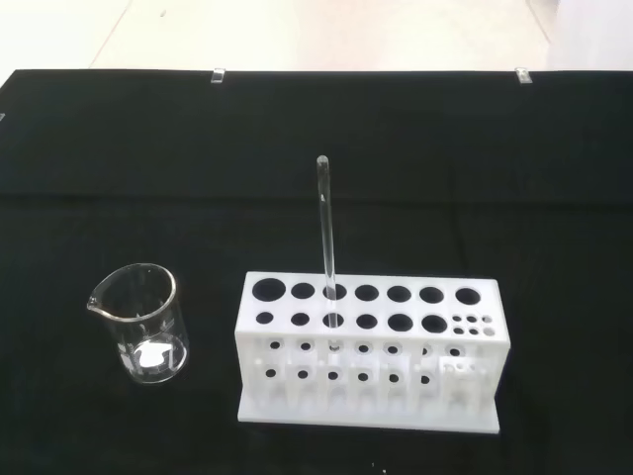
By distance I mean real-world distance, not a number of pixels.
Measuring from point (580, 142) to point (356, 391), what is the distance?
1.775 ft

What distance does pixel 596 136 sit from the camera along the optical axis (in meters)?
0.867

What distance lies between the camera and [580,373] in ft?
1.889

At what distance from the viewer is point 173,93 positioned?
3.175ft

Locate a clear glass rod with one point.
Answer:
(325, 242)

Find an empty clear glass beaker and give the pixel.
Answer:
(144, 323)

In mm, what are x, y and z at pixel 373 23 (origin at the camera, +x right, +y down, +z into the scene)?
(235, -943, 2662)

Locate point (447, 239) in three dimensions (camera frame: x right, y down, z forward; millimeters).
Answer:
(151, 2, 713)

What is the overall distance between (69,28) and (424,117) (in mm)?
2291

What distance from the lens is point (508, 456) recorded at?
0.516 m

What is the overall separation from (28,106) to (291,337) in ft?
2.214

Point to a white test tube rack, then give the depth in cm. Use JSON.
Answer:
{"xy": [368, 352], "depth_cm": 52.0}

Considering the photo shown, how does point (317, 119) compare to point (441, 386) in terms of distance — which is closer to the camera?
point (441, 386)

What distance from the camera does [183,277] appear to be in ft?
2.206

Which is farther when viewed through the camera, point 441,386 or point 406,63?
point 406,63

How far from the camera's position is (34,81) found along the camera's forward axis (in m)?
1.000

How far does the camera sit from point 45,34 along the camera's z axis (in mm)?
2639

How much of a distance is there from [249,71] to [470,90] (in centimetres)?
36.4

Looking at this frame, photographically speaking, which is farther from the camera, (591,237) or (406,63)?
(406,63)

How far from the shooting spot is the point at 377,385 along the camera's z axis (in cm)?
54.8
